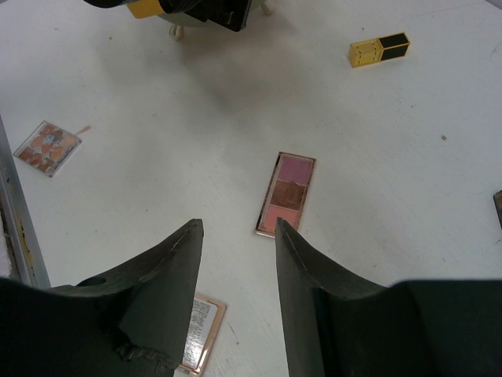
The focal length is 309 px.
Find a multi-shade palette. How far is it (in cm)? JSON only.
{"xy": [47, 147], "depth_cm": 42.8}
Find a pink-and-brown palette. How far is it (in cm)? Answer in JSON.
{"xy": [287, 193], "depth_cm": 35.4}
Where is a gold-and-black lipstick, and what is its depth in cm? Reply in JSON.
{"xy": [379, 50], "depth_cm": 40.4}
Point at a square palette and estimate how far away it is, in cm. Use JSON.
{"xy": [202, 330], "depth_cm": 30.0}
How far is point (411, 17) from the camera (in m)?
0.450
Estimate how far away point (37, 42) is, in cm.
53.5
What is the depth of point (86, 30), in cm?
53.3
